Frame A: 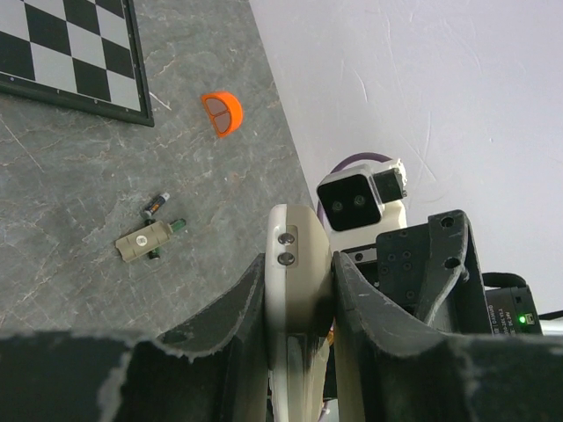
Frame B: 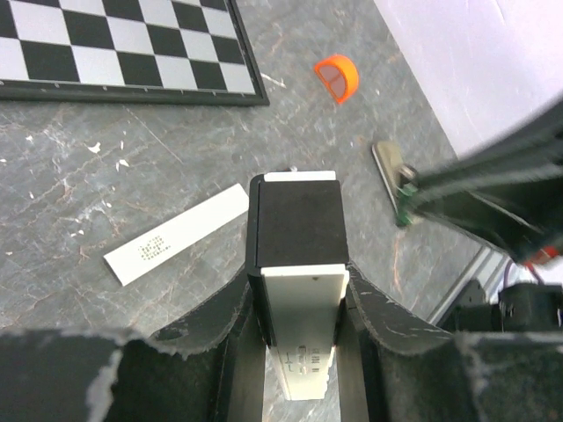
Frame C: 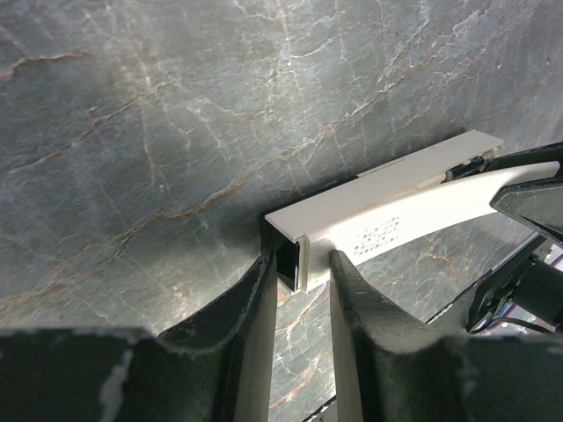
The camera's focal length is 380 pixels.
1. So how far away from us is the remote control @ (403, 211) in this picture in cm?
About 16 centimeters
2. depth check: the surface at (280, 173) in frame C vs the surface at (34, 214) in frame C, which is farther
The surface at (280, 173) in frame C
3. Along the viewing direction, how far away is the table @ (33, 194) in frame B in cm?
About 30 centimeters
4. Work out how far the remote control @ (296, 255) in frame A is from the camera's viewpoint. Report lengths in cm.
About 12 centimeters
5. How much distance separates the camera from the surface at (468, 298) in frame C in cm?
About 38 centimeters
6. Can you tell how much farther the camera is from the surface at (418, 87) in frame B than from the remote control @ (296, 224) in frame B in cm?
About 62 centimeters
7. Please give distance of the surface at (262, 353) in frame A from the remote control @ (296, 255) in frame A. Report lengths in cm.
About 3 centimeters
